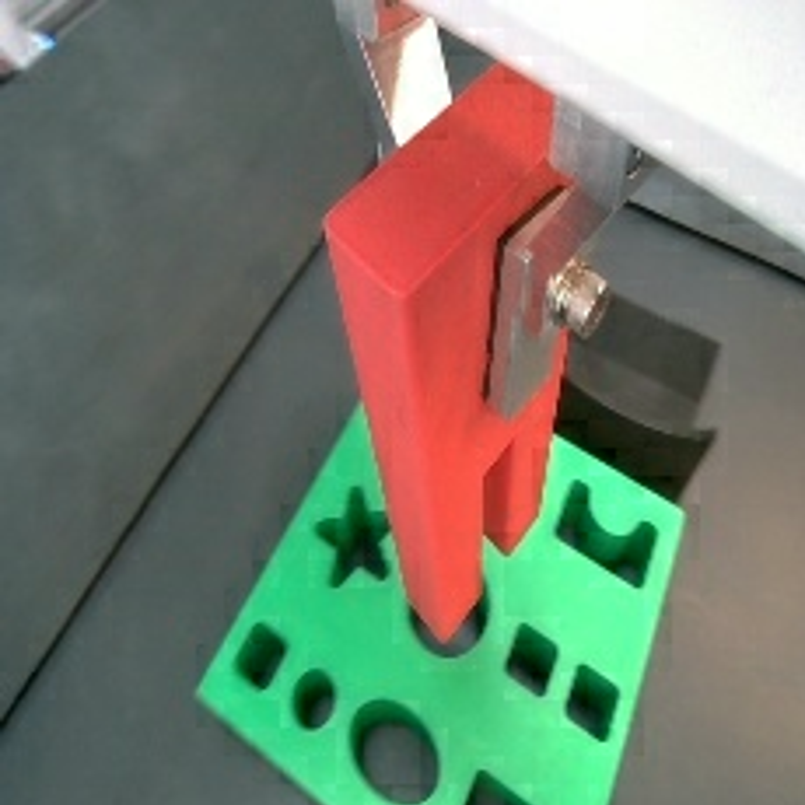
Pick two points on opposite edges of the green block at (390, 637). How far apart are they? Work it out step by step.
Physical size ~ 23.7 cm
Opposite edges: (250, 599), (635, 704)
Size in pixels = sqrt((635 - 250)**2 + (704 - 599)**2) = 399 px
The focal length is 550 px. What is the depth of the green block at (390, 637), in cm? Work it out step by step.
Depth = focal length * physical size / size in pixels = 550 * 23.7 / 399 = 32.7 cm
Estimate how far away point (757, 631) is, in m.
0.380
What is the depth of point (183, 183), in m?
0.433
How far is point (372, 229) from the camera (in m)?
0.115
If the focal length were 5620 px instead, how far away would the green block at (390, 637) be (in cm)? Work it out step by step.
Depth = focal length * physical size / size in pixels = 5620 * 23.7 / 399 = 333.8 cm
